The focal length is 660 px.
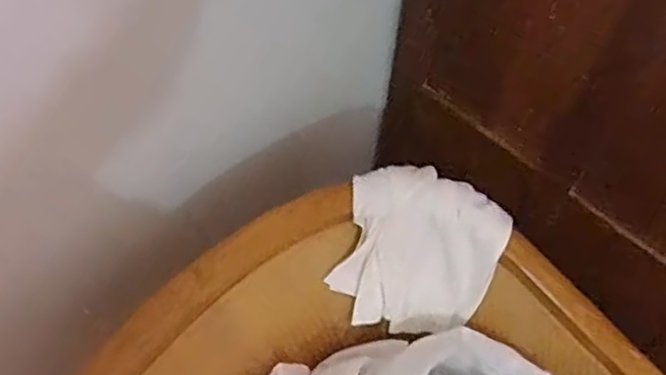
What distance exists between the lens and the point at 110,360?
1.866 ft

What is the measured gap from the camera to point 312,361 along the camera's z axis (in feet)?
2.356

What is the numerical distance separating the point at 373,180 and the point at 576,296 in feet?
0.866

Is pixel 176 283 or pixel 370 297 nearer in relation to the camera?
pixel 176 283

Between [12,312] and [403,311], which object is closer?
[12,312]

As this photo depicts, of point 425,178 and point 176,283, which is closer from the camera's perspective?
point 176,283

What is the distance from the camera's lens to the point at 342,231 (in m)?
0.684

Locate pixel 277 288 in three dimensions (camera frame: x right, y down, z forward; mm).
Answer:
(-55, 101, 661)

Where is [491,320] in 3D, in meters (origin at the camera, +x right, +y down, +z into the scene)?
(0.186, 0.156, 0.779)

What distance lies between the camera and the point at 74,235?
0.654 meters

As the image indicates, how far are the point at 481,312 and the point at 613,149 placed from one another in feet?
0.948

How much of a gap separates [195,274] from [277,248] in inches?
3.38

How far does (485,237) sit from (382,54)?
0.330 metres

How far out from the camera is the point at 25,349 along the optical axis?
0.659 m

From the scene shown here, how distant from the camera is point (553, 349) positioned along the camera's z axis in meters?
0.778

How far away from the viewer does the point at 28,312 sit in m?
0.650

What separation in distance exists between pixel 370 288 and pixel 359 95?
1.080ft

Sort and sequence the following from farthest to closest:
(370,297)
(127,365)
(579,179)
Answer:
(579,179)
(370,297)
(127,365)

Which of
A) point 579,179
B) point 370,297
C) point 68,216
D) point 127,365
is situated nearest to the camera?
point 127,365

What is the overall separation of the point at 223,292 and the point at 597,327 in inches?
15.92

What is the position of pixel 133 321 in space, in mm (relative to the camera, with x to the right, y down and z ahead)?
(-173, 117, 580)

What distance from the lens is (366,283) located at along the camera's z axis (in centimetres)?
70.1

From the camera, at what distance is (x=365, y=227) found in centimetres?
67.5
